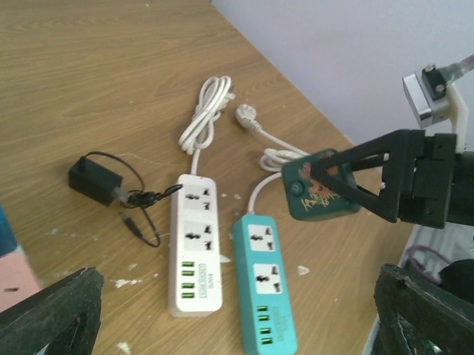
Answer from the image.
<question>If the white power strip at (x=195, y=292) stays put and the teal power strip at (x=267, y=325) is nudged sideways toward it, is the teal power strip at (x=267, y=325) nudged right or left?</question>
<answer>Left</answer>
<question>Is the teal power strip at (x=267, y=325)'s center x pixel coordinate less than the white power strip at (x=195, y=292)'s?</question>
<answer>No</answer>
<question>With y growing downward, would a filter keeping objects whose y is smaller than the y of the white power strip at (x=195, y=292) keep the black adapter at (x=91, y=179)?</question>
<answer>Yes</answer>
